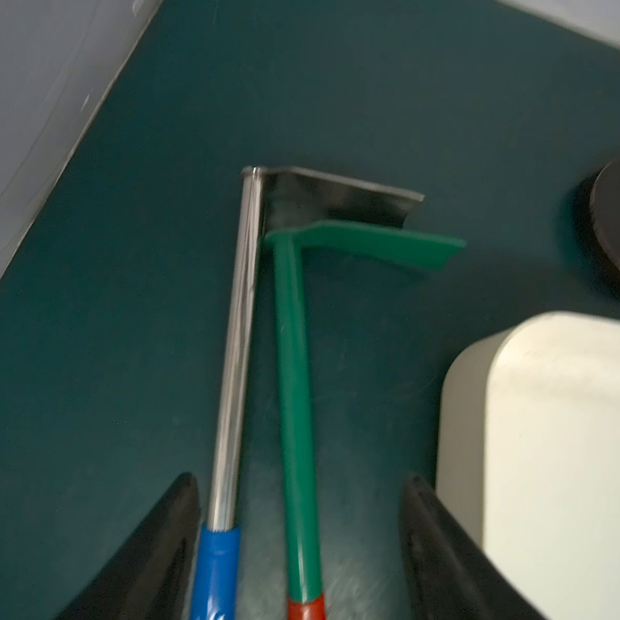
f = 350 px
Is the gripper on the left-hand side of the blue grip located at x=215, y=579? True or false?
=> False
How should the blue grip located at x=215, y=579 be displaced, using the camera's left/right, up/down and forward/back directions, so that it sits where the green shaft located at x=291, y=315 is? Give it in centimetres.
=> Right by 4.5 cm / up by 14.9 cm / forward by 4.5 cm
